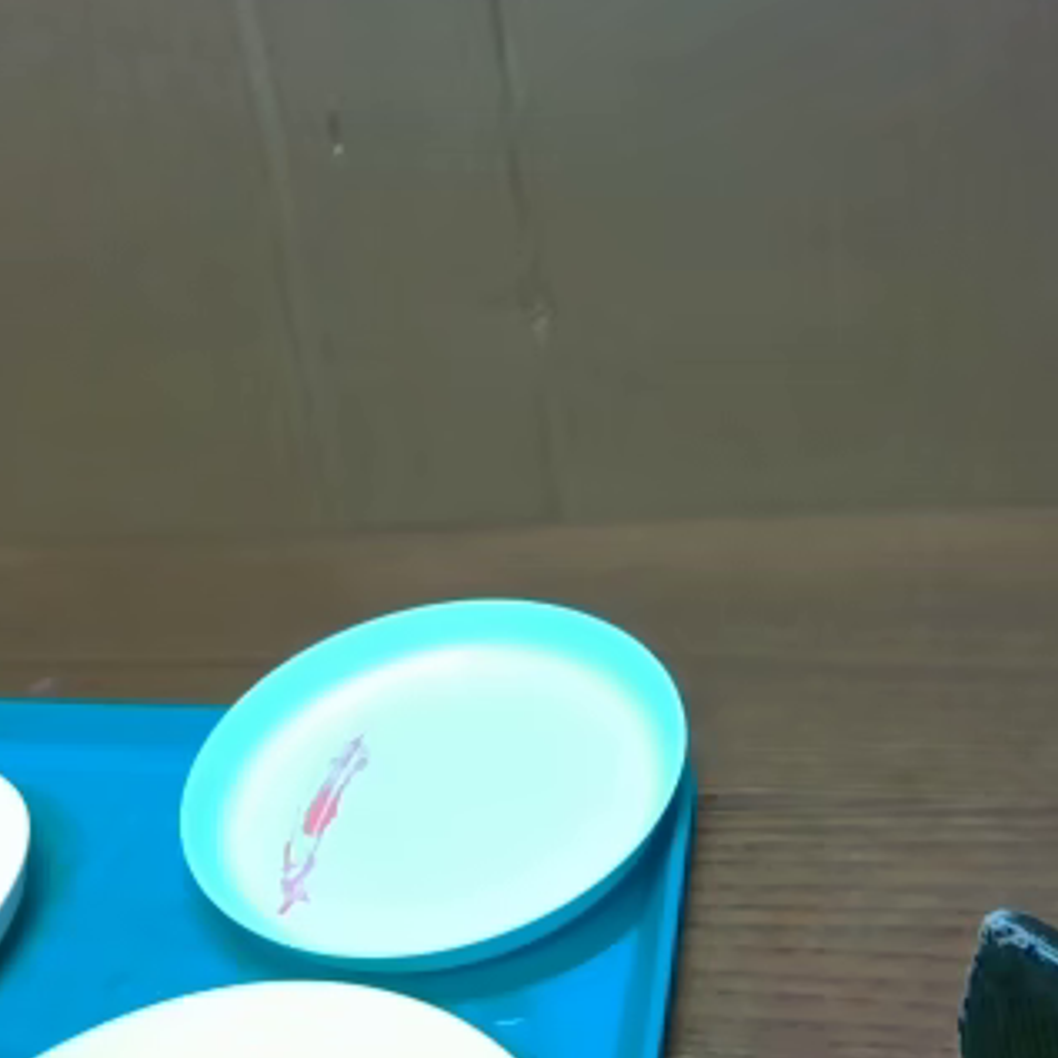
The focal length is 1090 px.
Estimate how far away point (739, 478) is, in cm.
61.1
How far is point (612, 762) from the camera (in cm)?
39.6
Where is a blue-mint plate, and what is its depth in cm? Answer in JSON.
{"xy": [435, 779], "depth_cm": 41.4}
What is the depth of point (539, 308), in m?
0.604
